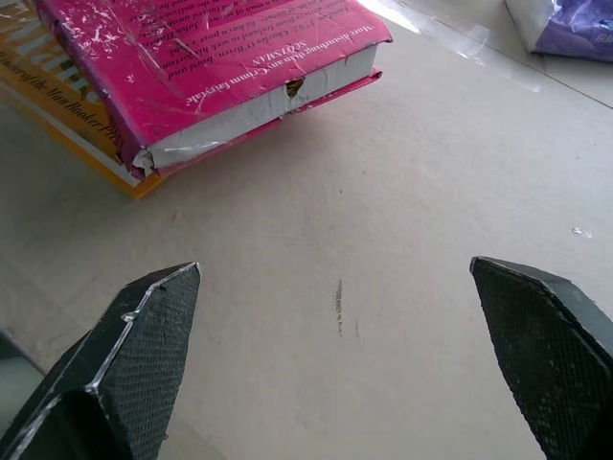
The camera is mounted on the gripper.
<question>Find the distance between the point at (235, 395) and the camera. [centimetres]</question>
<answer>13.5cm</answer>
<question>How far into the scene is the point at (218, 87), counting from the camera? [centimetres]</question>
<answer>15.9cm</answer>
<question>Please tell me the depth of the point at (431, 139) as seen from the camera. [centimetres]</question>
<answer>22.8cm</answer>
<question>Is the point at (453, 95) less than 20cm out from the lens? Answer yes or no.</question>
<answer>no</answer>
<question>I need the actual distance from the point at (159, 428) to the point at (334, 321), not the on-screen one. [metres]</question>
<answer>0.094m</answer>
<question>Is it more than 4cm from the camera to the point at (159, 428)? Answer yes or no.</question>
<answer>yes</answer>
